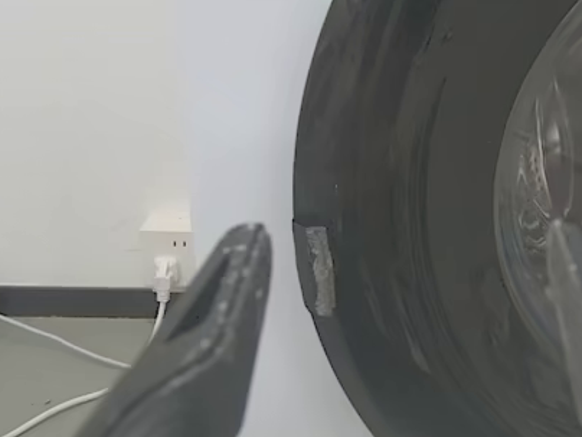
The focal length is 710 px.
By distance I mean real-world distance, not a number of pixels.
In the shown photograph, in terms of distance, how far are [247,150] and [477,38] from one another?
12.4cm

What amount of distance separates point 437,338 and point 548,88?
0.138 metres

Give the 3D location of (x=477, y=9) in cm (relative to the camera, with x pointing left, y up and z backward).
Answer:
(-7.9, 9.0, -29.0)

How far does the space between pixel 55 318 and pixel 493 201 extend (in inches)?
39.07

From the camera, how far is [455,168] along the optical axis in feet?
1.074

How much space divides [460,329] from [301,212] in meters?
0.103

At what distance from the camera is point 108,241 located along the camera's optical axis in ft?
3.711

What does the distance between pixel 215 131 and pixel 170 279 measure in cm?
80.6

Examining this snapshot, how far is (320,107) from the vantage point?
0.312 m

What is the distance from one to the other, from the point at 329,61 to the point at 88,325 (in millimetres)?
973

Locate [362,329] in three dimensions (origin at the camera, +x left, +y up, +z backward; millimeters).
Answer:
(-35, -54, -350)

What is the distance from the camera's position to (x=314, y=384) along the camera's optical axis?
41.1 centimetres

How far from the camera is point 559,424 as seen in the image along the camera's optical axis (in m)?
0.373

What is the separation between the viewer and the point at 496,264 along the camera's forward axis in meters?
0.355

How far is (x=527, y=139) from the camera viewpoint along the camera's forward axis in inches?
13.62

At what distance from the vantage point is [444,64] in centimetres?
30.1

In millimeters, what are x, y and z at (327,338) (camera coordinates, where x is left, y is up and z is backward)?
(-19, -58, -353)

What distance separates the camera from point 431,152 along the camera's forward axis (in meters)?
0.320
